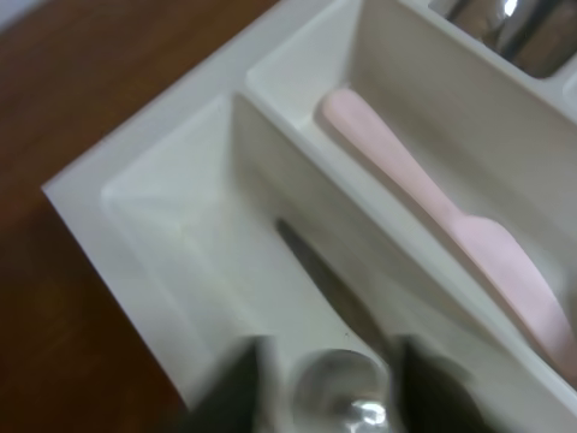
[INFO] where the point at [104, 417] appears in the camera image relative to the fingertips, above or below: below
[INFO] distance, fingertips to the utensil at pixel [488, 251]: 4.3 inches
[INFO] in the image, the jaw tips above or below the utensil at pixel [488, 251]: below
